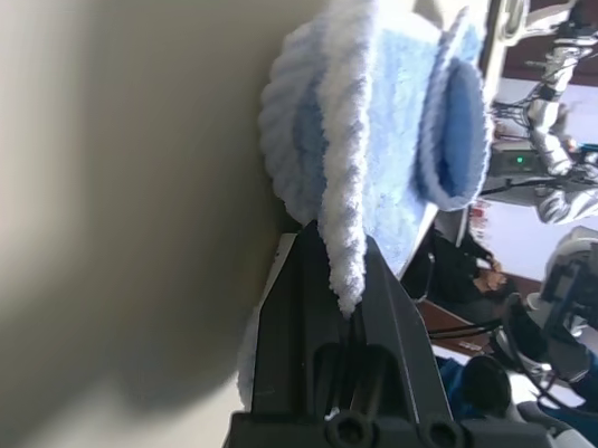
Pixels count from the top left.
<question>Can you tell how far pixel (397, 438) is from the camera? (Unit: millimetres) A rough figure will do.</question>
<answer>64 mm</answer>
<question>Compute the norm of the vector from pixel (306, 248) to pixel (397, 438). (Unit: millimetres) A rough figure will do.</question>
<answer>47 mm</answer>
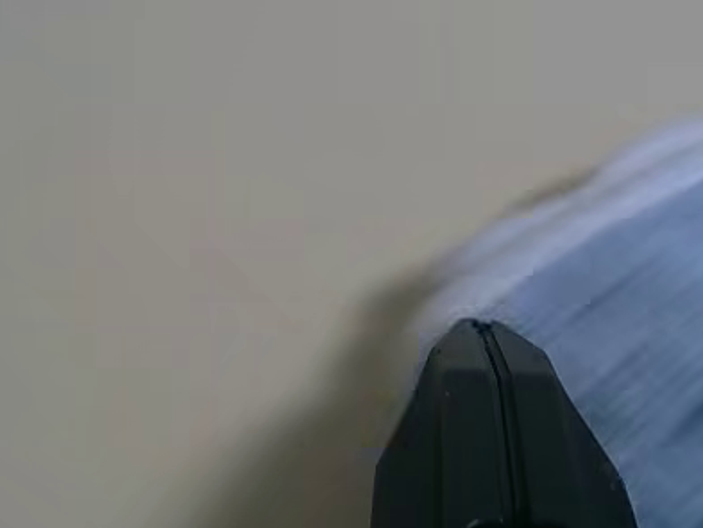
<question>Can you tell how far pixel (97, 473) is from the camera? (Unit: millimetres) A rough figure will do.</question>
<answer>130 mm</answer>
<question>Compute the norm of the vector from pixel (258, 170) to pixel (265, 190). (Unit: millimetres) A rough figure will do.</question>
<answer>5 mm</answer>
